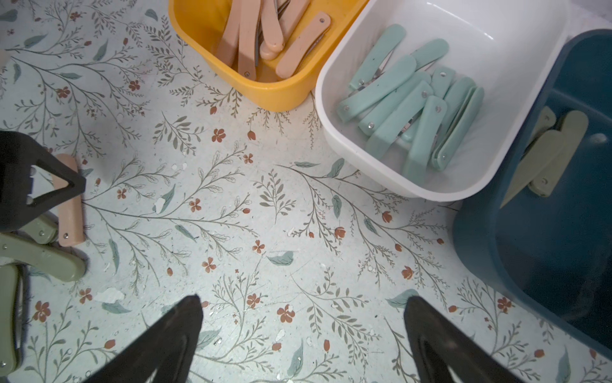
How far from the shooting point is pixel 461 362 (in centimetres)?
6.4

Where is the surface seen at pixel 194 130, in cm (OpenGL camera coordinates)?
(-13.1, 6.4, -25.9)

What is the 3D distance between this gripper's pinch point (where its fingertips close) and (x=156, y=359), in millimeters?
55

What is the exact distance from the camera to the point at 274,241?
9.21 inches

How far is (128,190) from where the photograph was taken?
24.8 centimetres

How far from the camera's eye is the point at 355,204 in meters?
0.239

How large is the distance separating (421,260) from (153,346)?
23.5 cm

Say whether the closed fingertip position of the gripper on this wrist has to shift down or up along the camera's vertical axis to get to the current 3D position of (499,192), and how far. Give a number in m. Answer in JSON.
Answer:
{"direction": "up", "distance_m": 0.047}

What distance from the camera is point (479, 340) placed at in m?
0.211

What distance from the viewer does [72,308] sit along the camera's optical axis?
22.6 cm

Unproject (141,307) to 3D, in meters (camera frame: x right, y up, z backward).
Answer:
(-0.170, -0.117, -0.225)

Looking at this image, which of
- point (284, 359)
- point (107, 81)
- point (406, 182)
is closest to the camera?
point (406, 182)

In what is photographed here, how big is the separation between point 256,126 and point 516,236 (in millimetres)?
304

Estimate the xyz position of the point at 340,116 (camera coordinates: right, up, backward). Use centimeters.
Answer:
(4.3, 7.6, -24.6)

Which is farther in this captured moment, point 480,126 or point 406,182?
point 480,126

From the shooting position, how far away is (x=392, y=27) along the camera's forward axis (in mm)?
263

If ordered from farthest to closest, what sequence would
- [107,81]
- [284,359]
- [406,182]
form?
[107,81] > [284,359] > [406,182]

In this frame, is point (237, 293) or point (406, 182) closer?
point (406, 182)

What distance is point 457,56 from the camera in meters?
0.261

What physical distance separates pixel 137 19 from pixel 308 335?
1.402ft

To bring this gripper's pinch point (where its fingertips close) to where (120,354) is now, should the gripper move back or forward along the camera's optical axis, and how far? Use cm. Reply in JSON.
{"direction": "back", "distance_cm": 3.3}

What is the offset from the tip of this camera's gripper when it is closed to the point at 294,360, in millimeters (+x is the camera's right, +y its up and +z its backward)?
(-9, -110, -118)

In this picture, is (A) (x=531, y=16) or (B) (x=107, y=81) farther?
(B) (x=107, y=81)

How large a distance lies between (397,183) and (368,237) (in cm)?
7.7

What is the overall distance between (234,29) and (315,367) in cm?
35.8

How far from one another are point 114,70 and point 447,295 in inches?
18.34

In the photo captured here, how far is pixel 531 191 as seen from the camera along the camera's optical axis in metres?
0.230
